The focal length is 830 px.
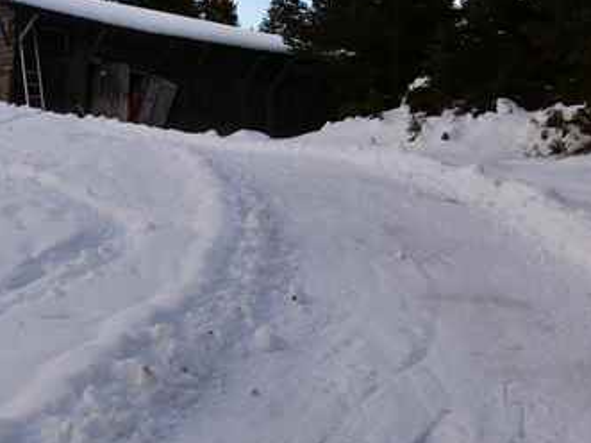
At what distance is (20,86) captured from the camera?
21.6 metres

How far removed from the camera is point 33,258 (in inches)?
209

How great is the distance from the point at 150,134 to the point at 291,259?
22.9ft

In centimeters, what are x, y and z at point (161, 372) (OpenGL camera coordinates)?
(-59, -67, -360)

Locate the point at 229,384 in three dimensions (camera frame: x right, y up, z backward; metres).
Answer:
(-0.29, -0.73, -3.62)

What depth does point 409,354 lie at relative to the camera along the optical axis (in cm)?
410

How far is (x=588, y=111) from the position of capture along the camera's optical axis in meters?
12.3

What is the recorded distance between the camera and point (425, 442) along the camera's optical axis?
10.4 feet

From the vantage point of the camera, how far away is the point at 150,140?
11356 mm

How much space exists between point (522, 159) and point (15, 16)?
46.9 feet

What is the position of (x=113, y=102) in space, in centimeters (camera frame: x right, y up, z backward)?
(-485, 311, -2257)

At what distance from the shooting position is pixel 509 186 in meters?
8.53

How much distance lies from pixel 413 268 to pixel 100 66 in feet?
60.6

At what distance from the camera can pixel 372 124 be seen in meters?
17.7

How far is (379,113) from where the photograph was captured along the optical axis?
60.1 ft
